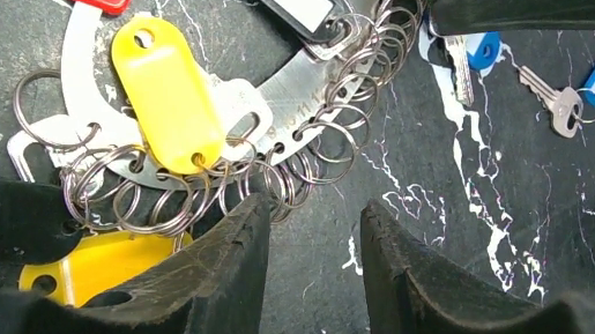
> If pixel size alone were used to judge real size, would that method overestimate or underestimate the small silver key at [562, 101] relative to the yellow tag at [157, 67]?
underestimate
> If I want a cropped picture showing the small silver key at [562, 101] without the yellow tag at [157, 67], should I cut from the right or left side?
left
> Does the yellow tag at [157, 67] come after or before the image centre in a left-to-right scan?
before
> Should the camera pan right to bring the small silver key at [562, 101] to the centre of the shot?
yes
